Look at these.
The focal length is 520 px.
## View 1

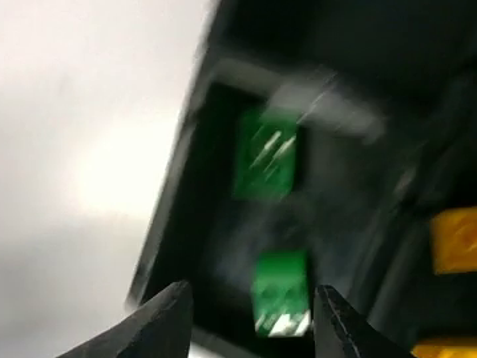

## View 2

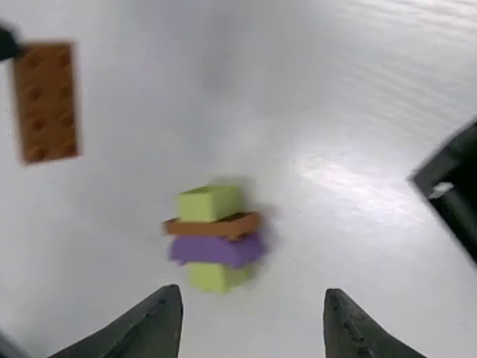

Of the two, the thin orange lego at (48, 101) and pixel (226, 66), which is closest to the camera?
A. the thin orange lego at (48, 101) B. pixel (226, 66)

A

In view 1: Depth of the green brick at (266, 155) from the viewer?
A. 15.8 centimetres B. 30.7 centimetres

B

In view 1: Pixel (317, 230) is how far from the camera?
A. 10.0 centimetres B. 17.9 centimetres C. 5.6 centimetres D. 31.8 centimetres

D

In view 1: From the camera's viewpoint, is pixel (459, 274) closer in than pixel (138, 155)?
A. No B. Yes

B

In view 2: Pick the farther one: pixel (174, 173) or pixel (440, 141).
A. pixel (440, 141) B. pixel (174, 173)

B

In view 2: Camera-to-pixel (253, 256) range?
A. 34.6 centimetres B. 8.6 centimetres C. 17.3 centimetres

A

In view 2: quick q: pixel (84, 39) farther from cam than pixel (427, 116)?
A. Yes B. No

A

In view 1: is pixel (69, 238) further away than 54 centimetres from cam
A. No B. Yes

A

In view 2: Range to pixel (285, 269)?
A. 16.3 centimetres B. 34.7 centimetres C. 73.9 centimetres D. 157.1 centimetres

B

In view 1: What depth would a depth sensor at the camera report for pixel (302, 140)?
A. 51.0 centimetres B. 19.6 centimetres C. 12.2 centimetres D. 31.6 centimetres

D

